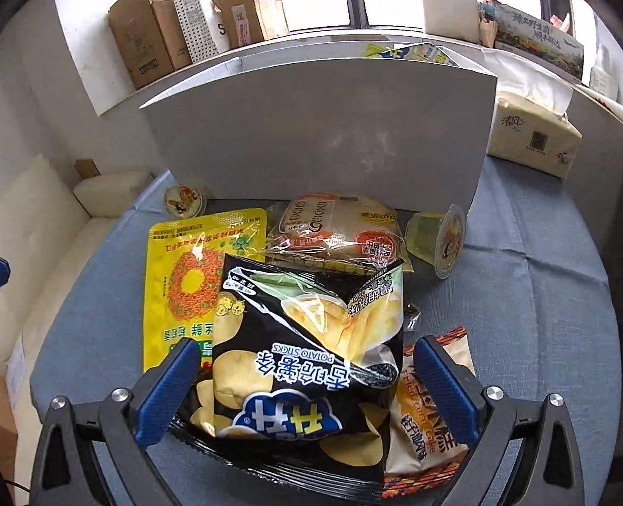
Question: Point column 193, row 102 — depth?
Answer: 0.162 m

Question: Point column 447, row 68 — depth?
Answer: 0.104 m

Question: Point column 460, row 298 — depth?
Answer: 0.142 m

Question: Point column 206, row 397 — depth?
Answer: 0.088 m

